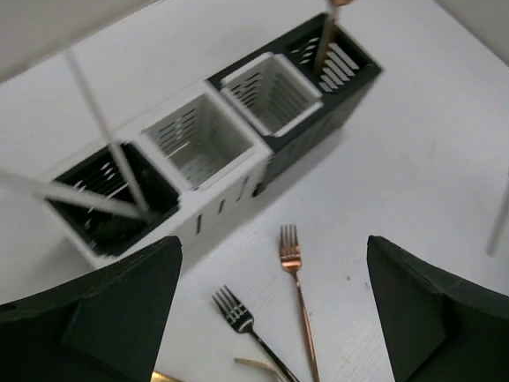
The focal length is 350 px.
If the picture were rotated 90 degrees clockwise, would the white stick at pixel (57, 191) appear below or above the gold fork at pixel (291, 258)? above
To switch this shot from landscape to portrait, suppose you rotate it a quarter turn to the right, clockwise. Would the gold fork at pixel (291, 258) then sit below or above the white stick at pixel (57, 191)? below
